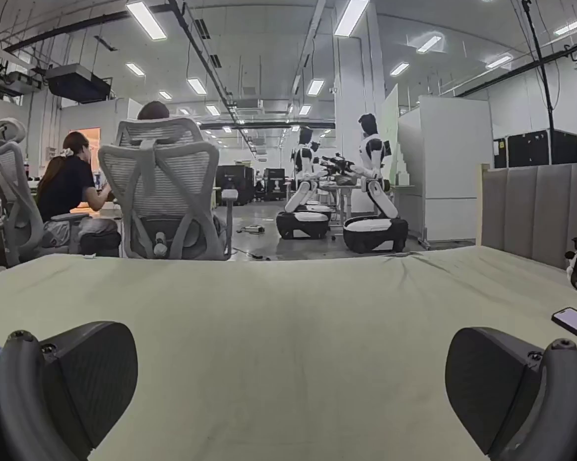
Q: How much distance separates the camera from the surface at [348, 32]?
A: Maybe 12.9 ft.
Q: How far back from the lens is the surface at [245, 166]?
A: I'd estimate 23.2 ft.
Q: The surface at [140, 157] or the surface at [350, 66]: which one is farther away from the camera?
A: The more distant is the surface at [350, 66].
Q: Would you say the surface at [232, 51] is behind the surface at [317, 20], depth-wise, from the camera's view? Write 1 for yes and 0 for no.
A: 1
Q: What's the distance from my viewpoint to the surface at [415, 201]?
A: Close to 10.6 ft.
